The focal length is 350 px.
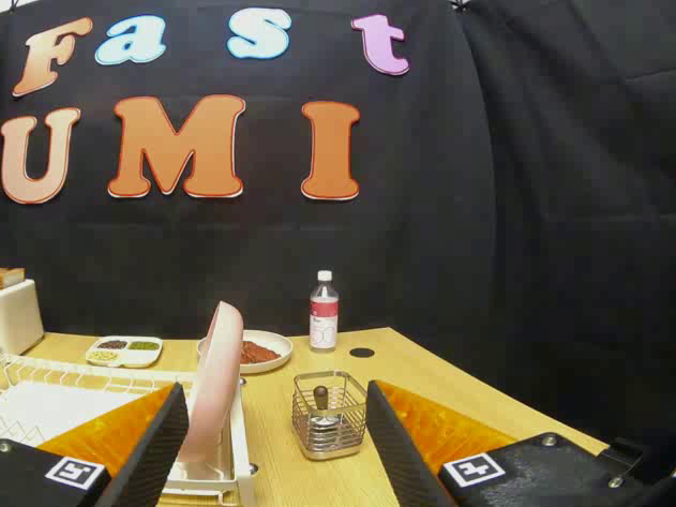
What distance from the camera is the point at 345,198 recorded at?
35.38 inches

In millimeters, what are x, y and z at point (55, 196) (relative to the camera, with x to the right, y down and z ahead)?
(-710, -166, 669)

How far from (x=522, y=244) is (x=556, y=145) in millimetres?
336

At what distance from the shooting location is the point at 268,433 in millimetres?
396

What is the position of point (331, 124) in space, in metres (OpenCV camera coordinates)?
(-0.006, -0.389, 0.876)

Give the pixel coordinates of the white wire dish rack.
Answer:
[9,397]

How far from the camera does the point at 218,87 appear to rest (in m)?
0.78

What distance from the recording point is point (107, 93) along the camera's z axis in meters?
0.69

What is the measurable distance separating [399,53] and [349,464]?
116.3cm

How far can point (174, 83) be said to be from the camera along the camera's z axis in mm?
742

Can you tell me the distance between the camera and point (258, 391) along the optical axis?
0.52m

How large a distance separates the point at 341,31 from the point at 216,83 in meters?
0.43

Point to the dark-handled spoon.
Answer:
(320, 404)

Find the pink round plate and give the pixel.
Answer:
(214,381)

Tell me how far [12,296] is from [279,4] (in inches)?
44.93

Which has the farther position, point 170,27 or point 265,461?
point 170,27

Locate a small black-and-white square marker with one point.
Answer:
(74, 473)

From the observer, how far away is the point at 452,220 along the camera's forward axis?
956mm

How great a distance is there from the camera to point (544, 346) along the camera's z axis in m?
0.83

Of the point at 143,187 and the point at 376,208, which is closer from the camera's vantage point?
the point at 143,187

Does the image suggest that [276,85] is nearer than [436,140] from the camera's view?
Yes

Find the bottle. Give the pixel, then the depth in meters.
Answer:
(325, 311), 0.701 meters
